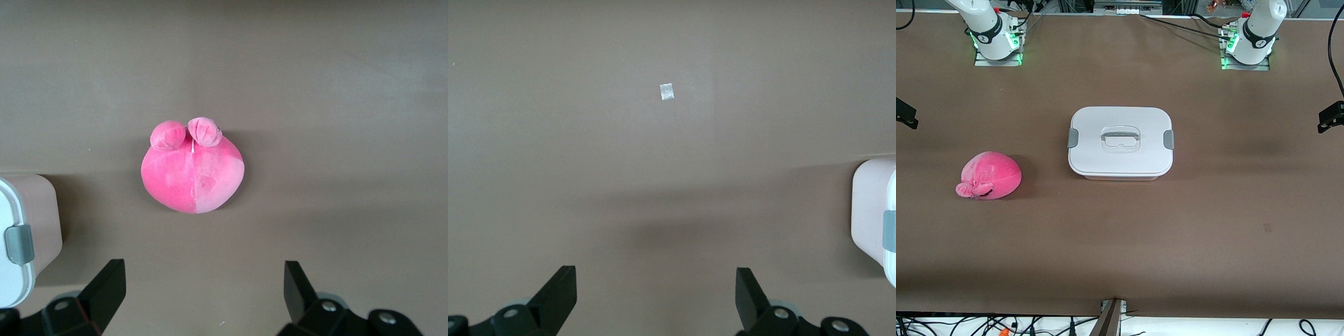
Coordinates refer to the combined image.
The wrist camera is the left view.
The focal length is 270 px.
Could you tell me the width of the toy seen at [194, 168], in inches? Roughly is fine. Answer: 7 inches
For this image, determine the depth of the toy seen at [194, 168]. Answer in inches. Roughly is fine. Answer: 17 inches
